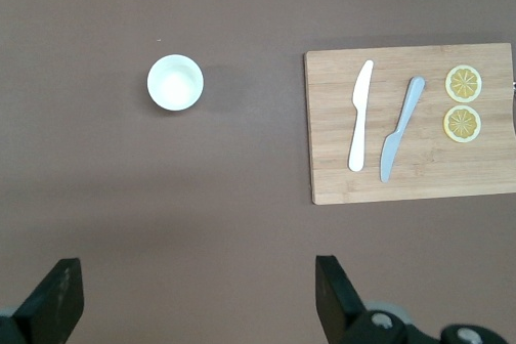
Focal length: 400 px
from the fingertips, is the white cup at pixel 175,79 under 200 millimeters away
no
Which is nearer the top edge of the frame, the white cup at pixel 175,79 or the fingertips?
the white cup at pixel 175,79
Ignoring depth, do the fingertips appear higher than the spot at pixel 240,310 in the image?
yes
